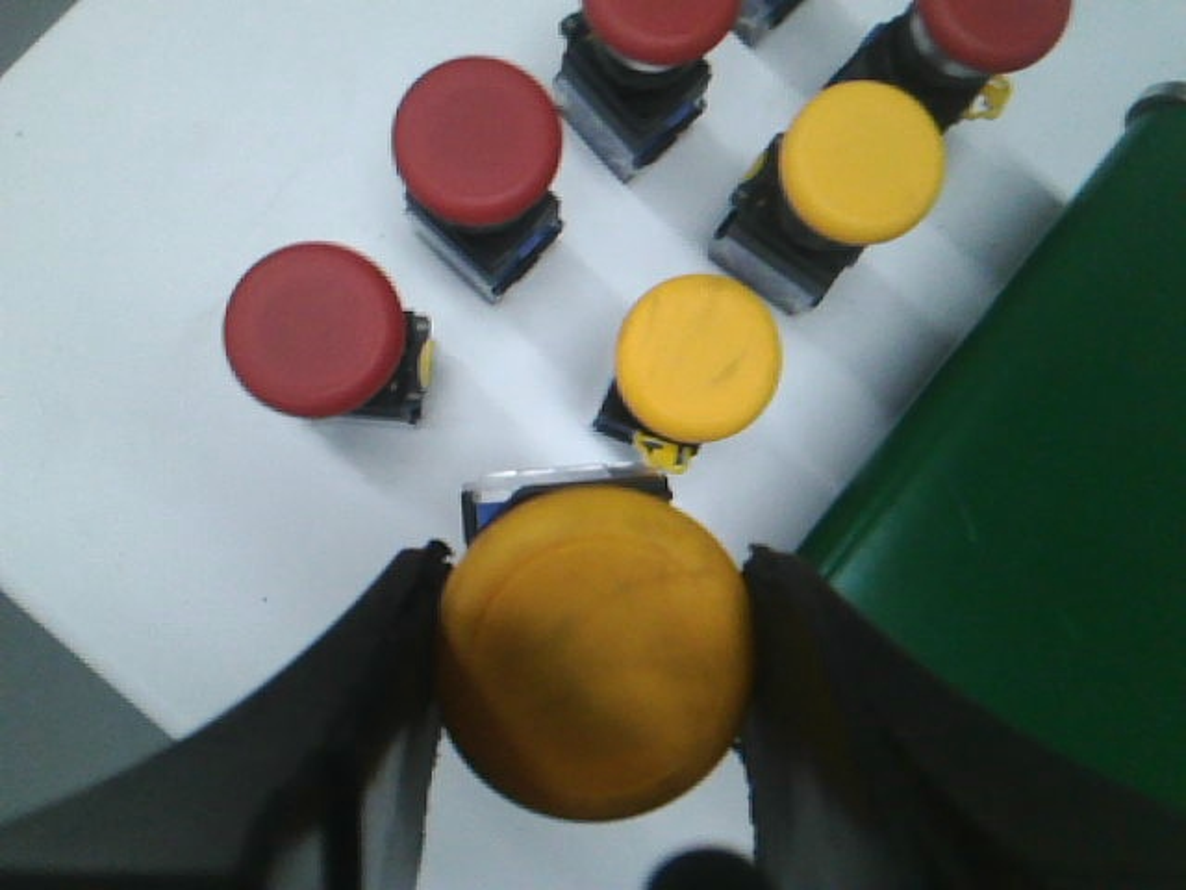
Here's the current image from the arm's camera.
If this photo were flipped horizontally, left to right, would the red button at [315, 323] be on the right or left side of the yellow button at [595, 666]? Answer: right
If each half of the frame held a separate inventory, which half's inventory, right or left, would be missing the red button at [315, 323]? Answer: right
If pixel size alone were used to judge real size, would that method overestimate or underestimate the red button at [315, 323] relative to the yellow button at [595, 666]? Answer: underestimate
When painting this scene from back to front, would the yellow button at [595, 666] be painted before the red button at [315, 323]? Answer: no
Printing this photo line by line beginning at the top, would the red button at [315, 323] start printing later than the yellow button at [595, 666]? Answer: no
